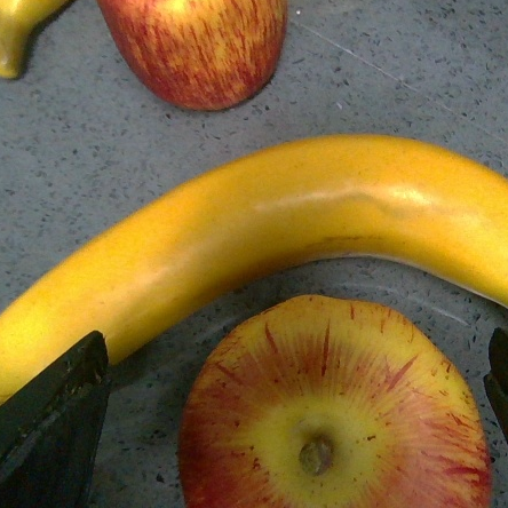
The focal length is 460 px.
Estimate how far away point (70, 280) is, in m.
0.14
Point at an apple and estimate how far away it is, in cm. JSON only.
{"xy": [196, 24], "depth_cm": 14.5}
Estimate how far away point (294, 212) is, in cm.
13.4
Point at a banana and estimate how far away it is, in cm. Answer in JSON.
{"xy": [410, 201], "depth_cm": 13.2}
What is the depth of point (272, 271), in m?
0.14
